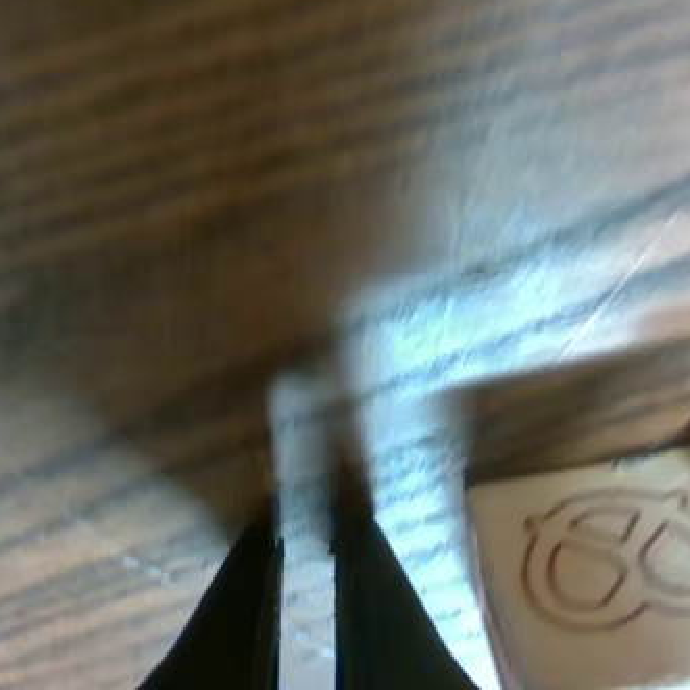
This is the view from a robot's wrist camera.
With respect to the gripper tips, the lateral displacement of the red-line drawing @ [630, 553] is 1.6 inches right.
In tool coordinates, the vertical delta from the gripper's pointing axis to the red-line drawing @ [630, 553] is 0.5 inches up.
